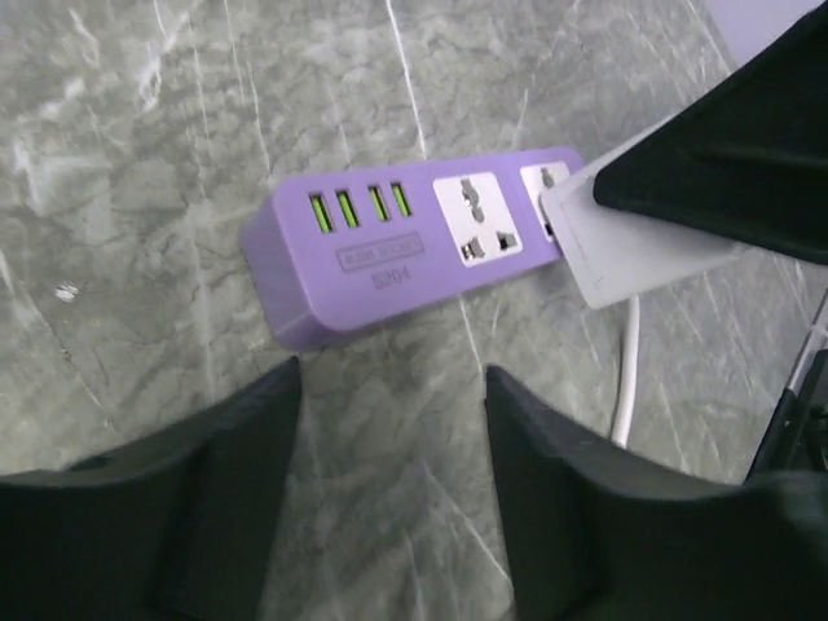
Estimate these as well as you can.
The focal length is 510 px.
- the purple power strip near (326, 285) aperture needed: 5 cm
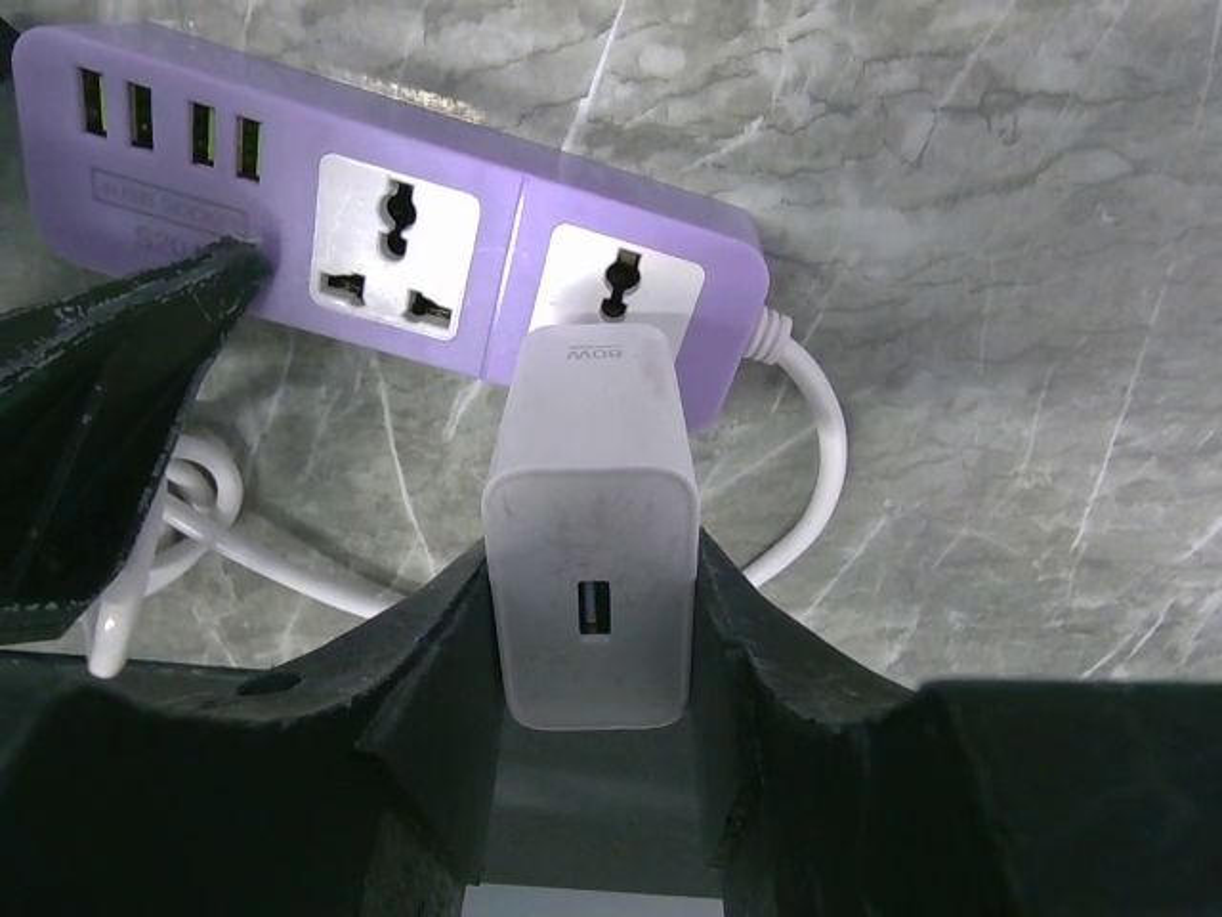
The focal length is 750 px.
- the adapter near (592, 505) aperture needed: 3 cm
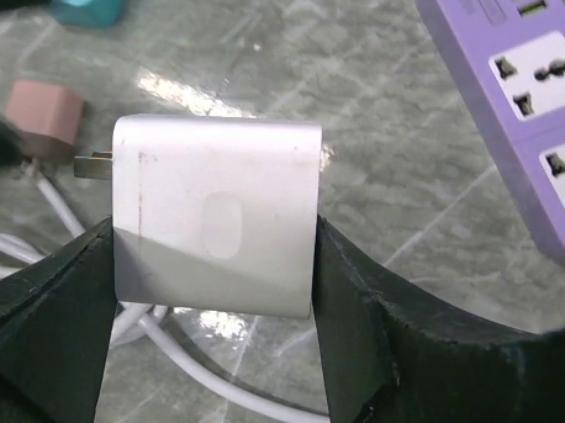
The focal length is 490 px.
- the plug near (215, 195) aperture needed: 5 cm
